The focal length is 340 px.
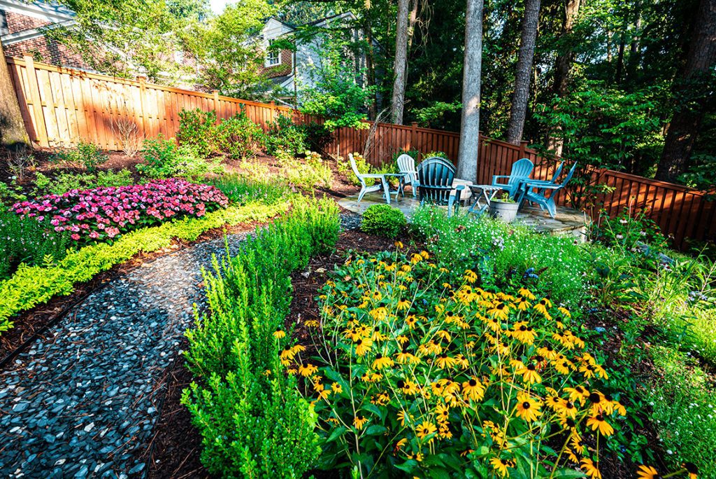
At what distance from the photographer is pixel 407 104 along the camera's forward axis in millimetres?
15211

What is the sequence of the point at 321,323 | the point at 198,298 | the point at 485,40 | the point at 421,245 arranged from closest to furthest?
the point at 321,323 → the point at 198,298 → the point at 421,245 → the point at 485,40

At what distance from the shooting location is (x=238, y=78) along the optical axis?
13.7 meters

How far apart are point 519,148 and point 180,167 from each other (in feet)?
23.2

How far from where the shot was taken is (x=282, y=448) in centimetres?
126

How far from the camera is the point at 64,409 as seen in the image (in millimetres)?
1810

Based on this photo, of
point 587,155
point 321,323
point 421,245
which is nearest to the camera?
point 321,323

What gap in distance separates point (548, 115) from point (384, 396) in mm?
6986

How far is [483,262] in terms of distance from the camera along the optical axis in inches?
119

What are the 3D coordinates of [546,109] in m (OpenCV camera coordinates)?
(4.17, -2.87, 7.52)

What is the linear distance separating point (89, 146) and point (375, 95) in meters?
11.6

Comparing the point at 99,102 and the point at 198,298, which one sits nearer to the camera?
the point at 198,298

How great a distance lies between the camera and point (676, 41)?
9.05 metres

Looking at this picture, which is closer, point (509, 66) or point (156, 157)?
point (156, 157)

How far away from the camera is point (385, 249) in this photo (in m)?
3.69

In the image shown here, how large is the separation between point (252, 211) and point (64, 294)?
2383 mm

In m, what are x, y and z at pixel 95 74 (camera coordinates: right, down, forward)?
(-6.00, -3.76, 7.77)

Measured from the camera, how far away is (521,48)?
27.7 feet

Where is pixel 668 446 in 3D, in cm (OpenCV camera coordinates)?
(169, 112, 185)

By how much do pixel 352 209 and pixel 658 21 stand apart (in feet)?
35.2

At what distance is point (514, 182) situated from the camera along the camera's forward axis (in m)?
6.59

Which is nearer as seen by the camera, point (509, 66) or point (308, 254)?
point (308, 254)

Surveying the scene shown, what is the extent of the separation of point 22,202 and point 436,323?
14.0ft
